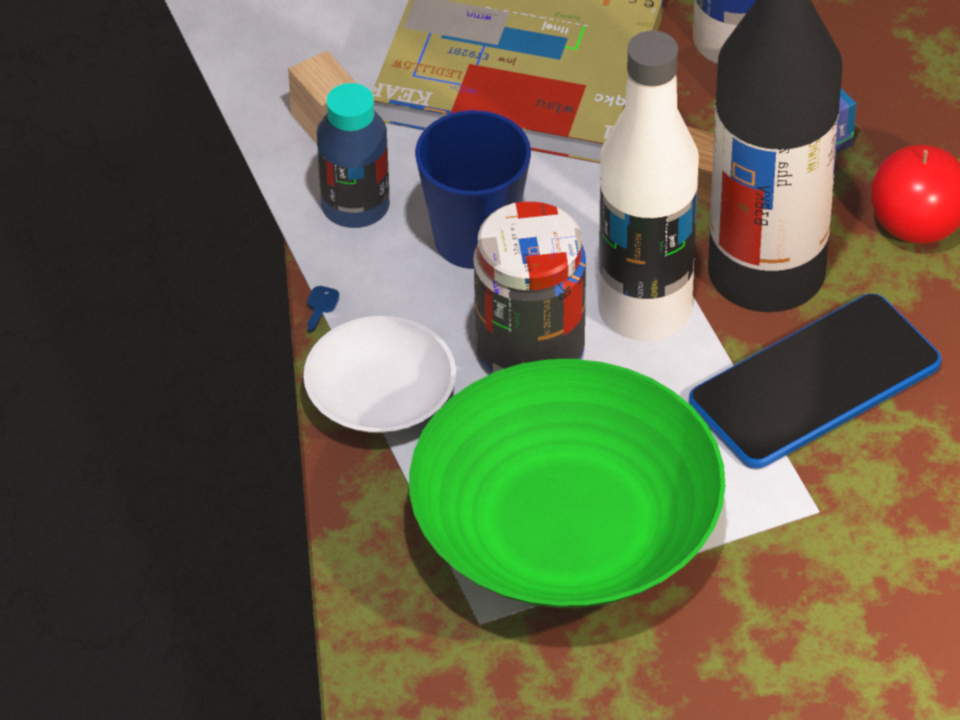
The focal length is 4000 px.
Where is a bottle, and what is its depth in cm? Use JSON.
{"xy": [353, 158], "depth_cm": 254.7}
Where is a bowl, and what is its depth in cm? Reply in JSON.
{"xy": [379, 374], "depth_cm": 251.0}
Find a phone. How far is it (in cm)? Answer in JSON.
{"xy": [814, 380], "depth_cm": 249.7}
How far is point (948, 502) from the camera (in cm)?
244.5
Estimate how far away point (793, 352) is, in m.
2.512
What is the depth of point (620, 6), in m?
2.699
